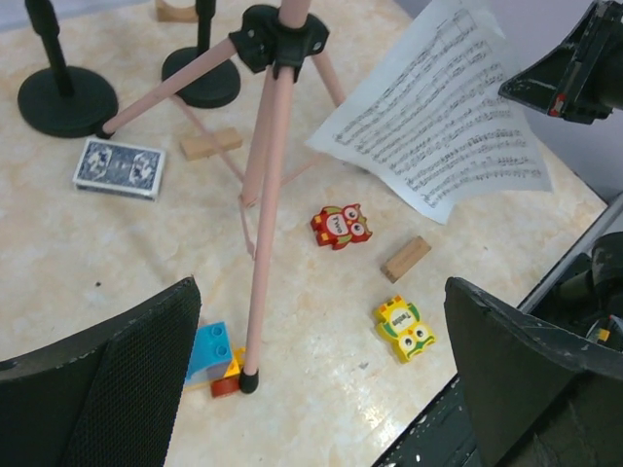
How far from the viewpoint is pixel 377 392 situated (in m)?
0.463

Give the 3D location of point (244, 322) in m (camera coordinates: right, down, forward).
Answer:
(-0.073, 0.098, 0.463)

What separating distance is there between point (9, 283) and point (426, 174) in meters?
0.483

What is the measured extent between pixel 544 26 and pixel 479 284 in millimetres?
486

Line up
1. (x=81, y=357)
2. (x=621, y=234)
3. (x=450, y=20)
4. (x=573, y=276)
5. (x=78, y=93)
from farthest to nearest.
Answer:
(x=573, y=276), (x=78, y=93), (x=621, y=234), (x=450, y=20), (x=81, y=357)

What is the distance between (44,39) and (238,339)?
0.376 m

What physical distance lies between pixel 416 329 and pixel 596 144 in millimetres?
544

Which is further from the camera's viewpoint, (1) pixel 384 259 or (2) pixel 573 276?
(2) pixel 573 276

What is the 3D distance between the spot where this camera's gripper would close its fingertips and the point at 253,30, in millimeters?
218

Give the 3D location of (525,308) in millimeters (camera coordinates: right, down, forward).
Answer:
(290, 103, 561)

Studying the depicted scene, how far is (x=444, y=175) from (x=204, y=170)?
30.9 cm

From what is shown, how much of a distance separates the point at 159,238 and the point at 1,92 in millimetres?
275

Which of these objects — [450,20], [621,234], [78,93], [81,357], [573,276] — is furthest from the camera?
[573,276]

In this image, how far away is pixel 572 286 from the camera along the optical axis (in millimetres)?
542

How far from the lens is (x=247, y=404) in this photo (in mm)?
425

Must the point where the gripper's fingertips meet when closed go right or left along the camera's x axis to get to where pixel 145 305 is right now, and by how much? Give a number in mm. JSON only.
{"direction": "left", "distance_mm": 49}

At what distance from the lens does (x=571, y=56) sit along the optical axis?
0.376 metres

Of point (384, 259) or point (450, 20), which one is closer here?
point (450, 20)

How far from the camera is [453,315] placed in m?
0.137

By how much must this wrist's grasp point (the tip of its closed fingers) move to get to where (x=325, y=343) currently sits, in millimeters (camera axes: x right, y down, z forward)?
(12, 105, 325)

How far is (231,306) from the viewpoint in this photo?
467 millimetres

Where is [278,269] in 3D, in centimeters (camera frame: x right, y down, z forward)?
(-3.9, 4.2, 50.2)

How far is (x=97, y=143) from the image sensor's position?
500 millimetres

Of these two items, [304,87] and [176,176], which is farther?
[304,87]

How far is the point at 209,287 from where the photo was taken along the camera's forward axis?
471mm

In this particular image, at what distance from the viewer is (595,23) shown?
1.136ft

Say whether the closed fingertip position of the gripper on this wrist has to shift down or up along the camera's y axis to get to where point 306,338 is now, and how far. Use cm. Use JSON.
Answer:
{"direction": "down", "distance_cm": 9.8}
